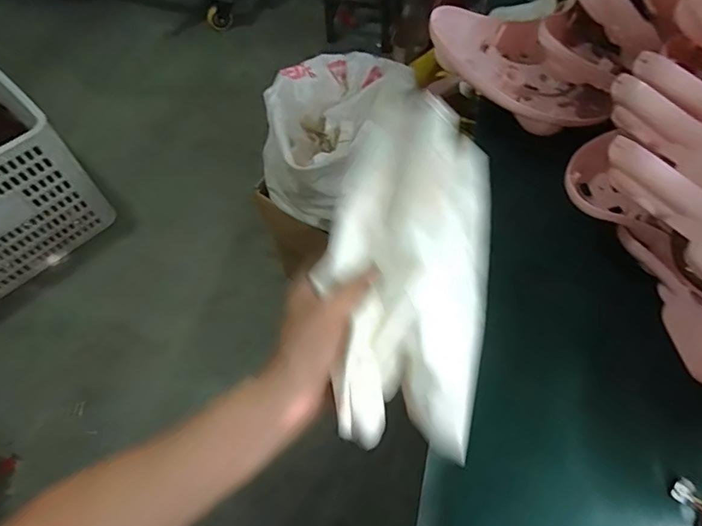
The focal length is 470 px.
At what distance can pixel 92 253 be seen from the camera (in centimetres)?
149.0

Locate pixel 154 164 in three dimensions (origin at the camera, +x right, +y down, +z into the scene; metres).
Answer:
(-0.807, -0.409, 2.032)

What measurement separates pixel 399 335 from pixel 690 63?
48.2cm

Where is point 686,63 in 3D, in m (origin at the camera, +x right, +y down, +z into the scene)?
(0.393, -0.234, 0.513)

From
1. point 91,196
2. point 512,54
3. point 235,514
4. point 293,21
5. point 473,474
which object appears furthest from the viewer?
point 293,21

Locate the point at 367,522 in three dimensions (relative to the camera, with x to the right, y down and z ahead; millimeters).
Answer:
(40, 585, 1053)

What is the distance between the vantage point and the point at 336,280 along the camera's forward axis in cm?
38.2

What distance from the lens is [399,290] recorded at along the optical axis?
36.2cm

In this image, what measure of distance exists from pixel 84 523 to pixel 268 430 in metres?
0.123

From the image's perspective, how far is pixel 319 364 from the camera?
1.134 feet

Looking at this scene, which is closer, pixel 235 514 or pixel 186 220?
pixel 235 514

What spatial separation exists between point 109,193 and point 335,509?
5.228 feet

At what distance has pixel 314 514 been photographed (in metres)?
1.088

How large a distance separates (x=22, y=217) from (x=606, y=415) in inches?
56.13

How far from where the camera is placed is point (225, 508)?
43.43 inches

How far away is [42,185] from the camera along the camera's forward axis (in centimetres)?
129.2

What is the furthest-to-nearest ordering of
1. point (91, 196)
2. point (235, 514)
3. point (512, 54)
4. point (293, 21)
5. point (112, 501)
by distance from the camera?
point (293, 21)
point (91, 196)
point (235, 514)
point (512, 54)
point (112, 501)

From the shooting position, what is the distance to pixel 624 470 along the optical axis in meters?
0.422

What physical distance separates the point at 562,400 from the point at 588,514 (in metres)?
0.105

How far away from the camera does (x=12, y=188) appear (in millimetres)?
1241

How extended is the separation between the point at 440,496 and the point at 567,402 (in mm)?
163

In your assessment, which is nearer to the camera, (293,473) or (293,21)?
(293,473)

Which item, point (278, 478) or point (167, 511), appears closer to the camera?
point (167, 511)
